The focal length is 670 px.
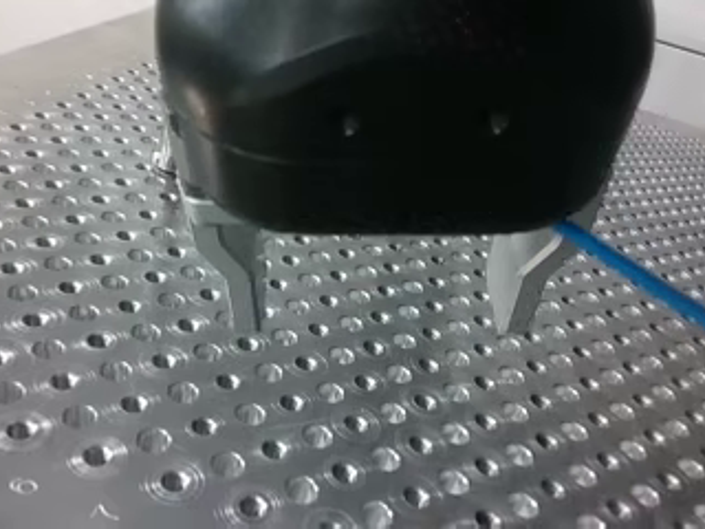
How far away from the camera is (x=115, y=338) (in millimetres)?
200

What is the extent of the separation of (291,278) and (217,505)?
0.110 metres

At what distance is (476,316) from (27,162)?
0.196 metres

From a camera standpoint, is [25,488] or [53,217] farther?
[53,217]

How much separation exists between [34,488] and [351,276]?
147mm

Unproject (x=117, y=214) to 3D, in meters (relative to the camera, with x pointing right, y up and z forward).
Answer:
(-0.092, 0.020, 0.262)

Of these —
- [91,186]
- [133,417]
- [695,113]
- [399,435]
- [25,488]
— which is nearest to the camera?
[25,488]

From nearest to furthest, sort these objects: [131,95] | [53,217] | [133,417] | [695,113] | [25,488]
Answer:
[25,488] < [133,417] < [53,217] < [131,95] < [695,113]

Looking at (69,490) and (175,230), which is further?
(175,230)

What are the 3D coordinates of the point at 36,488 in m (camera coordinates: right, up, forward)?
(-0.072, -0.051, 0.149)

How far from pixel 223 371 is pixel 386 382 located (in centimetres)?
5.3

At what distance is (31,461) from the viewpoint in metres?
0.155

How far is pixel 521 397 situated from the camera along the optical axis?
9.04 inches

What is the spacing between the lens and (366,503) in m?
0.172

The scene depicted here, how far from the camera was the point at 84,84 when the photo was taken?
37.0 centimetres

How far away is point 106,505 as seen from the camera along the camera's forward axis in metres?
0.150

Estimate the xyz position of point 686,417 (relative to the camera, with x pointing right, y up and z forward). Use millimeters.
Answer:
(122, -56, 249)

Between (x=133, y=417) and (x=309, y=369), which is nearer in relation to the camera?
(x=133, y=417)

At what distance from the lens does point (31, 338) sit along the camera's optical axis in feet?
0.623

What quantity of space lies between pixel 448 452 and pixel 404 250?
0.121m

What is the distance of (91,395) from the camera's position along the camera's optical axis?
177 mm

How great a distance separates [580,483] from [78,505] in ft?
0.460

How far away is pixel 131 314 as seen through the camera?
21.2cm
